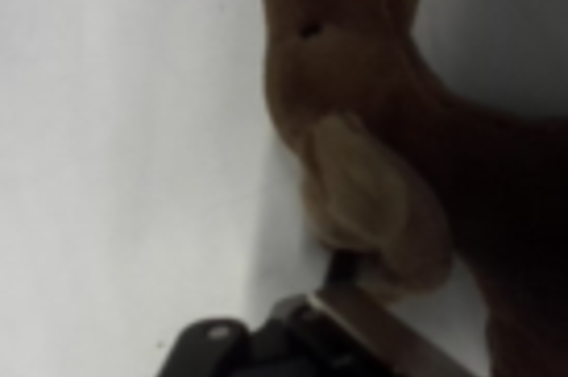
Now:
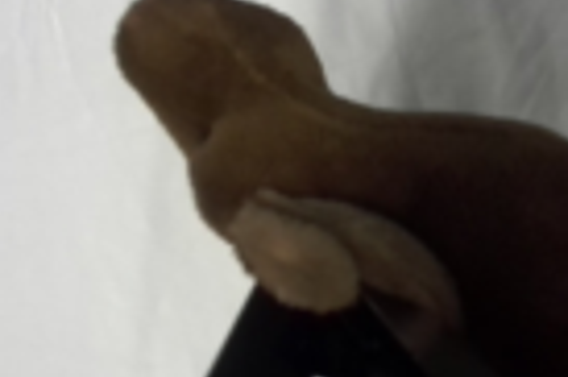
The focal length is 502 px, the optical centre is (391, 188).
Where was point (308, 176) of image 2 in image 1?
moved
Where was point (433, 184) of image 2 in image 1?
moved
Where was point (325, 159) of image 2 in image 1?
moved
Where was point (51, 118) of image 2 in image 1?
out of view
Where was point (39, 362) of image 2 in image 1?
out of view
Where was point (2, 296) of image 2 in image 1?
out of view
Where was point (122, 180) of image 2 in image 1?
out of view
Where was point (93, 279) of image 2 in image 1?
out of view
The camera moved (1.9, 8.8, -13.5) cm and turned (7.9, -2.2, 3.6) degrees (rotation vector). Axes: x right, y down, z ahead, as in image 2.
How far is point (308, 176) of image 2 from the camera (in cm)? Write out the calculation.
Match in image 1: it moved, so can't triangulate
Depth ≈ 11.0 cm
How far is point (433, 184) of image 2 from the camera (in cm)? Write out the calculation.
Match in image 1: it moved, so can't triangulate
Depth ≈ 11.0 cm
